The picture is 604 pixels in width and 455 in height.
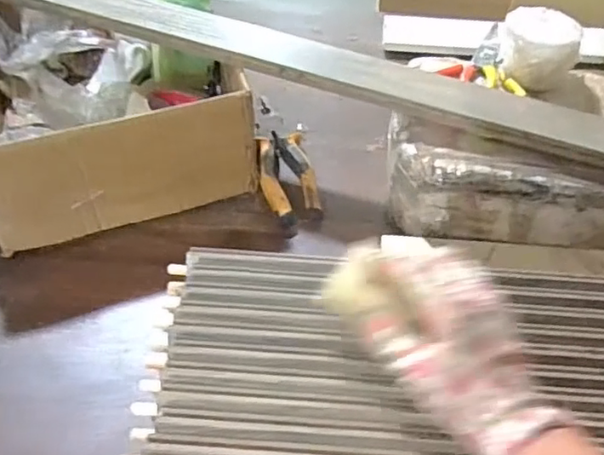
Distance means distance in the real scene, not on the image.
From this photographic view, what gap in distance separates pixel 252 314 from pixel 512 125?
27.9cm

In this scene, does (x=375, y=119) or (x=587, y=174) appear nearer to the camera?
(x=587, y=174)

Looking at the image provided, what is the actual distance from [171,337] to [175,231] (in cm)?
16.1

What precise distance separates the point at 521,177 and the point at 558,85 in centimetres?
13.6

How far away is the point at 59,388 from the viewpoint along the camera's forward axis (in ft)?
1.582

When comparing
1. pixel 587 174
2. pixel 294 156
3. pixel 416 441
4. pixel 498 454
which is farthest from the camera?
pixel 294 156

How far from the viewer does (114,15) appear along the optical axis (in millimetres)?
571

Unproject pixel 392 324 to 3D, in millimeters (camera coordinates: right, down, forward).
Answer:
(60, 63, 391)

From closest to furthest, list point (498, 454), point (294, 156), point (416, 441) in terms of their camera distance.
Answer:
point (498, 454)
point (416, 441)
point (294, 156)

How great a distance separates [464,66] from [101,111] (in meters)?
0.374

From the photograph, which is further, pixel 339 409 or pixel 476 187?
pixel 476 187

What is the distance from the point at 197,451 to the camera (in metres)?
0.397

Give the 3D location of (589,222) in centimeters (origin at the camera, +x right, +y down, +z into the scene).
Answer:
(25.2, -0.4, 50.5)

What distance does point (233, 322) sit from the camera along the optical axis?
18.38 inches

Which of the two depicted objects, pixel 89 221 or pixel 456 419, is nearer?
pixel 456 419

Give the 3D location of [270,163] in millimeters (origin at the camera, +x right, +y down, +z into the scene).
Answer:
(-33, -67, 623)

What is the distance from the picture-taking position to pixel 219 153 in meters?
0.568

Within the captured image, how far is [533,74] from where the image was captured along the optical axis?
561 millimetres

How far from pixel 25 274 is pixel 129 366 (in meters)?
0.140

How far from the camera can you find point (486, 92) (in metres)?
0.533

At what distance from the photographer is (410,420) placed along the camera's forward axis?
0.401 meters

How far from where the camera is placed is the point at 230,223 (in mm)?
595

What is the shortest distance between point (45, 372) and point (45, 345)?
26 mm
